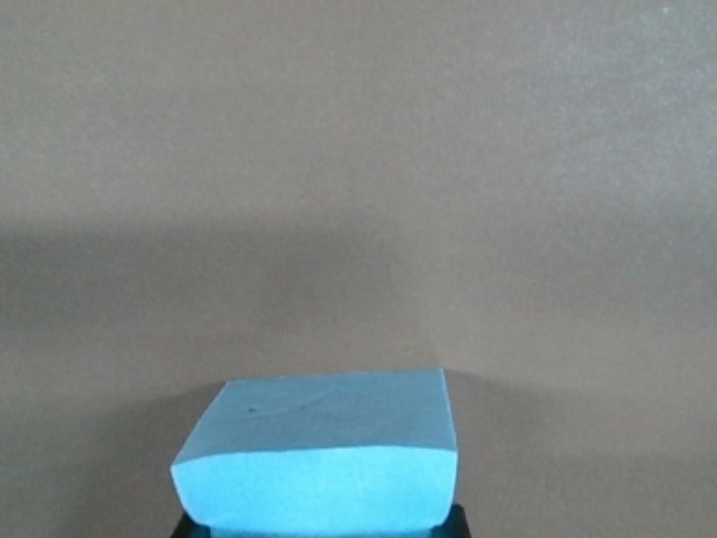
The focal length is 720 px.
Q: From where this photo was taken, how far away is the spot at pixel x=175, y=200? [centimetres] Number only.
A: 19.5
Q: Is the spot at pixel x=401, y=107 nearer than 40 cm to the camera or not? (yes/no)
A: Yes.
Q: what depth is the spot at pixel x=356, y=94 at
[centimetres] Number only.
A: 19.0
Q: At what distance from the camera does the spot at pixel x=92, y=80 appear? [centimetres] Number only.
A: 19.3
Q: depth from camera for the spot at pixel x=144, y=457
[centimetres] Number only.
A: 20.3
